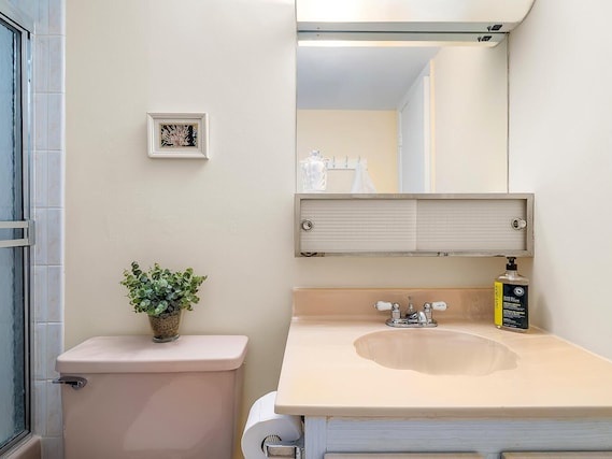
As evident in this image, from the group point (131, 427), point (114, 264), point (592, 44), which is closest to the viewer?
point (592, 44)

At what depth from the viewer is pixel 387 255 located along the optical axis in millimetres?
1119

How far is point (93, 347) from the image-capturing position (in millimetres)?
1087

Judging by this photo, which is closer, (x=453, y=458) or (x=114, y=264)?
(x=453, y=458)

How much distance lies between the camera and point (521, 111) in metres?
1.13

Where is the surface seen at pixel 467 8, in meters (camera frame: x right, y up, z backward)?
(0.46, 0.63, -1.10)

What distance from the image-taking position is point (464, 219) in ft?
3.66

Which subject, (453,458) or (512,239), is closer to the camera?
(453,458)

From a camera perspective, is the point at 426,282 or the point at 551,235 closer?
the point at 551,235

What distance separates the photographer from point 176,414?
101cm

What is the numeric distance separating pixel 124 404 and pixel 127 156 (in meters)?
0.70

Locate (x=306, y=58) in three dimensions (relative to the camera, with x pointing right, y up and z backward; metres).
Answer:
(0.00, 0.52, -1.19)

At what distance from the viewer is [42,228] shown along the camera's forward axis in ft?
3.88

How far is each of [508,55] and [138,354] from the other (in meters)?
1.39

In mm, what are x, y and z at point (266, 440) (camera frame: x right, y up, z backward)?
(-67, -358, -664)

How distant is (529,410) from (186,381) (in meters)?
0.78

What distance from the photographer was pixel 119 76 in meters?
1.19

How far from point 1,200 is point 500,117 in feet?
4.85

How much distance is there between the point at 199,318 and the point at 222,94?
69 centimetres

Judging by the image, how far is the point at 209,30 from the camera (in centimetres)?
118

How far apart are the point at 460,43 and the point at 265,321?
1050 mm

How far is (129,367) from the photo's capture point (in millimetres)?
997

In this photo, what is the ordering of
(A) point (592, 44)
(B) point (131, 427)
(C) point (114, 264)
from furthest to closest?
(C) point (114, 264)
(B) point (131, 427)
(A) point (592, 44)
